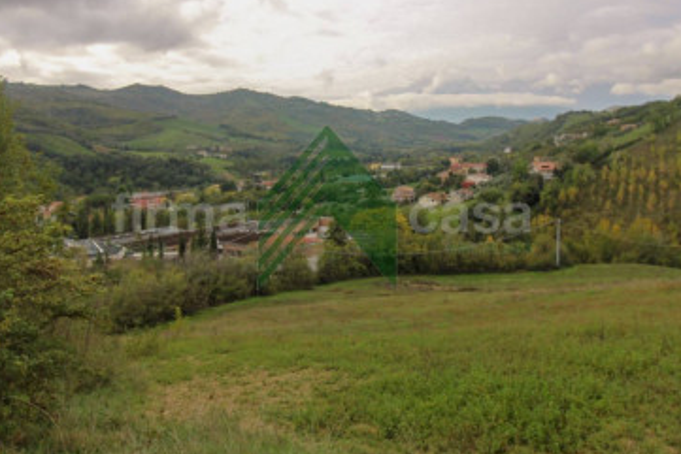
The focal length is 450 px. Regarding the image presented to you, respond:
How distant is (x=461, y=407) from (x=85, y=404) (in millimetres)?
6528

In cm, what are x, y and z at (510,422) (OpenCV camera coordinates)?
(254, 289, 711)

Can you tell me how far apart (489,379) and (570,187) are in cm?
5729

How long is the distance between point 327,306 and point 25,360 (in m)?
24.2

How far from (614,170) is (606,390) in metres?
63.5

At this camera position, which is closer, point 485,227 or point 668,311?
point 668,311

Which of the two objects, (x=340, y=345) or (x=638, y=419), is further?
(x=340, y=345)

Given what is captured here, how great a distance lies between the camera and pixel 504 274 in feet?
139

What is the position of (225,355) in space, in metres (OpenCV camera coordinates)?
(-3.65, 3.94, 14.49)

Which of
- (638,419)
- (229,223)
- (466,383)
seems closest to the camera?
(638,419)

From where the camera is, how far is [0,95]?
15302 mm

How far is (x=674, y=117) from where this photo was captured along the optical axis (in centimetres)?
7594

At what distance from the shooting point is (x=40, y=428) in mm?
6240

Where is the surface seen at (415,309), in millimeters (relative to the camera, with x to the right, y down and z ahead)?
(3765, 4042, 23228)

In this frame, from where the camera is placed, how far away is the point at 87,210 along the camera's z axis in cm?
6337

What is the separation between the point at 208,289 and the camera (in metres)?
34.4

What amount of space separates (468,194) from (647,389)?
64.2 metres

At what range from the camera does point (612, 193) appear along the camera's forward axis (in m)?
58.6

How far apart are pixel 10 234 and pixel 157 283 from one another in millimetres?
26352

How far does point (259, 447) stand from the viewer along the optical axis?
605 cm

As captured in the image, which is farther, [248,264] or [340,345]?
[248,264]

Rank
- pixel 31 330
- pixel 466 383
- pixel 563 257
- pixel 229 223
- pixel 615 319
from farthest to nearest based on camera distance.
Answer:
1. pixel 229 223
2. pixel 563 257
3. pixel 615 319
4. pixel 466 383
5. pixel 31 330

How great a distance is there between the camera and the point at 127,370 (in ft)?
38.8
